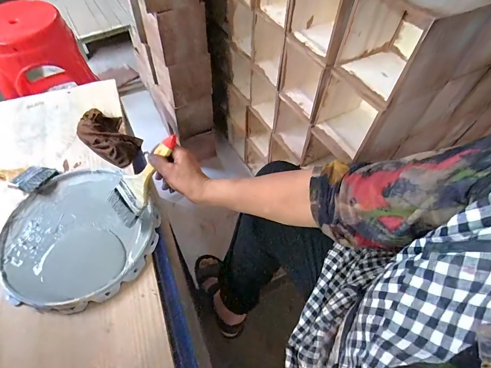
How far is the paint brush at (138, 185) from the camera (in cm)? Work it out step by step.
Edge pixels: (173, 134), (118, 217)
True size parallel to the image plane ≈ 17.5 cm
Apparent size = √((173 - 118)² + (217 - 134)²) = 100 px
Focal length ≈ 290 px
Distance = focal length · true size / apparent size = 290 · 17.5 / 100 = 50.8 cm
